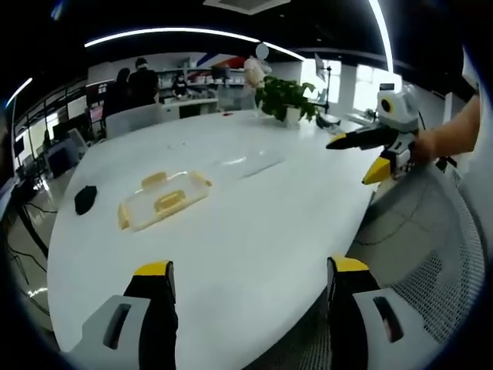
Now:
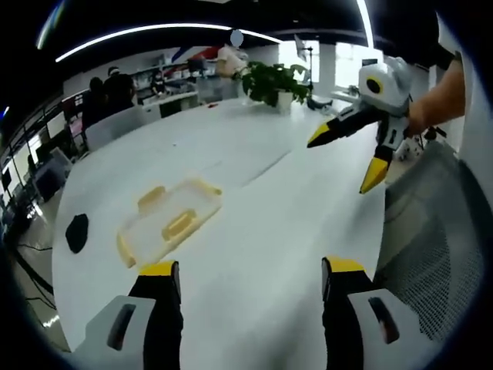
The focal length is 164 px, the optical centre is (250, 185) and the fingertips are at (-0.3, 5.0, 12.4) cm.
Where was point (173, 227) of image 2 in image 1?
[164, 201]
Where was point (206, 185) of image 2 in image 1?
[200, 176]
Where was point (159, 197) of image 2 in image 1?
[160, 181]
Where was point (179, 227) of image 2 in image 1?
[169, 202]
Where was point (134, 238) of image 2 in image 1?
[132, 207]
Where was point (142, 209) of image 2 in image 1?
[144, 187]
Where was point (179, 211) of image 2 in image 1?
[172, 190]
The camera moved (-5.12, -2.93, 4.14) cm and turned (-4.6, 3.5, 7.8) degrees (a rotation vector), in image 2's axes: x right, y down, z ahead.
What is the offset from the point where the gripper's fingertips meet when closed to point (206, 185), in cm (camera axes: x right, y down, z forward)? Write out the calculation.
Same point in image 1: (200, 176)
Lens distortion: small
Without the rotation = (200, 176) rotated by (4.6, -3.5, -7.8) degrees = (187, 170)
Shift in x = 187 - 206 = -19 px
Pixels from centre = 187 - 250 = -63 px
Depth = (focal length × move right - pixels from centre × move ahead) / shift = (164 × (-5.12) - (-63) × 4.14) / (-19) = (-839.68 - (-260.82)) / (-19) = -578.86 / (-19) = 30.5 cm
Right of the camera ≈ -8.3 cm
Down from the camera ≈ -0.1 cm
Offset = (right, down, depth) - fingertips = (-8.3, -0.1, 30.5) - (-0.3, 5.0, 12.4) = (-8.0, -5.1, 18.1) cm
Would closing now pinch that exact spot? no
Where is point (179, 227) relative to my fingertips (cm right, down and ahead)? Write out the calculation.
Same point in image 1: (169, 202)
Lens distortion: small
Without the rotation = (169, 202) rotated by (4.6, -3.5, -7.8) degrees = (159, 201)
Shift in y = 201 - 227 = -26 px
Pixels from centre = 201 - 185 = 16 px
Depth = (focal length × move down - pixels from centre × move ahead) / shift = (164 × (-2.93) - 16 × 4.14) / (-26) = (-480.52 - 66.24) / (-26) = -546.76 / (-26) = 21.0 cm
Right of the camera ≈ -10.1 cm
Down from the camera ≈ 5.9 cm
Offset = (right, down, depth) - fingertips = (-10.1, 5.9, 21.0) - (-0.3, 5.0, 12.4) = (-9.8, 0.9, 8.6) cm
Would closing now pinch that exact spot? no
